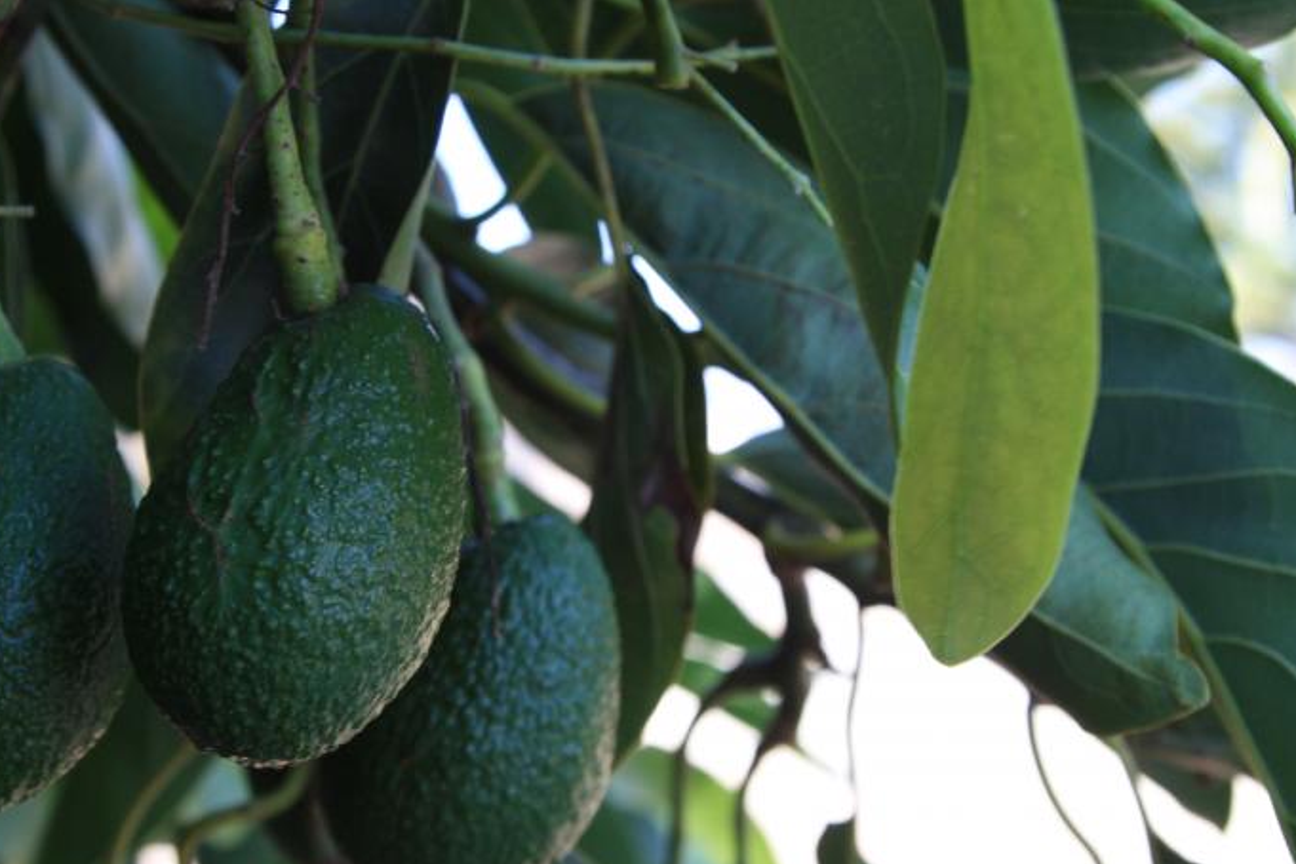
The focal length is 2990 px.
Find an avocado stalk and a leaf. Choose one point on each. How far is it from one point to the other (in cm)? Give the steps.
Avocado stalk: at (472, 394), depth ≈ 68.4 cm
Leaf: at (651, 499), depth ≈ 73.1 cm
Difference in the image plane ≈ 4.8 cm
Depth difference = 73.1 - 68.4 = 4.7 cm
Straight-line distance = √(difference in the image plane² + depth difference²) = √(4.8² + 4.7²) = 6.7 cm
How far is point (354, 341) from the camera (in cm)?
55.4
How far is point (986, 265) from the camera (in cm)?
47.5
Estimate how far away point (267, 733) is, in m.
0.540
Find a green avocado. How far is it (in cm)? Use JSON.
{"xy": [303, 535], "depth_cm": 53.9}
